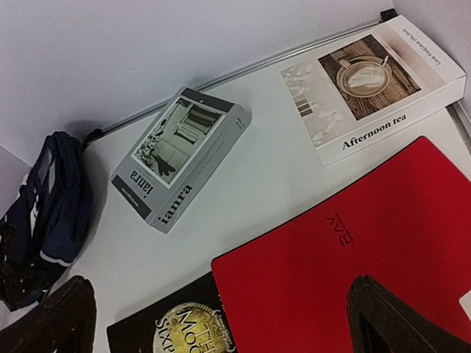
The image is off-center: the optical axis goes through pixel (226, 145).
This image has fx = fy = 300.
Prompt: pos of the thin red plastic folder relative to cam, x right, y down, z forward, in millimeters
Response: (191, 83, 259)

